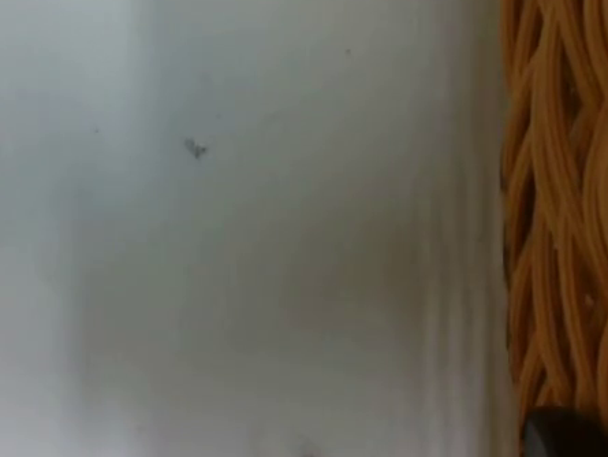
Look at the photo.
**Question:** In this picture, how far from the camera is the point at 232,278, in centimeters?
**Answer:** 14.2 cm.

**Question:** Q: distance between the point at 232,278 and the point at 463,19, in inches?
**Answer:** 2.5 in.

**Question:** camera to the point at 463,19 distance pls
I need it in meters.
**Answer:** 0.154 m.

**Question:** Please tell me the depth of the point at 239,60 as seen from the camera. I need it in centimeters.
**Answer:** 14.0 cm.

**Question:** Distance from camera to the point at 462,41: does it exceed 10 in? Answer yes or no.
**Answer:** No.

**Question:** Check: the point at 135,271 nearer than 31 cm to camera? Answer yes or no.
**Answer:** Yes.

